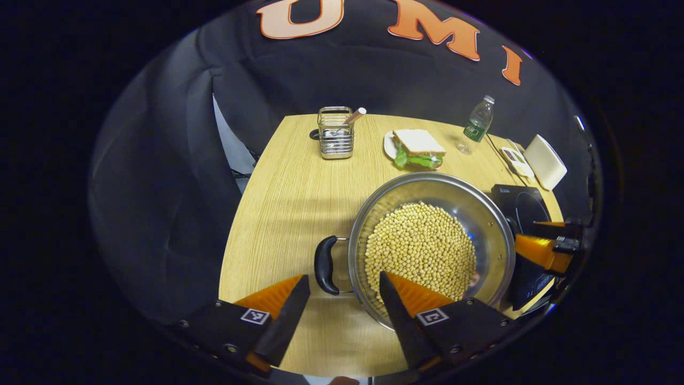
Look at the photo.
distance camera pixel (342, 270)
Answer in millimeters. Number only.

234

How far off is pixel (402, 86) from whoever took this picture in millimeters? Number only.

411

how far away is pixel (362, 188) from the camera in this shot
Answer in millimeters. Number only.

334

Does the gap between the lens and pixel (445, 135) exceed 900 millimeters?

no

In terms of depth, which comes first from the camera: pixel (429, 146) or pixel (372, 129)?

pixel (429, 146)

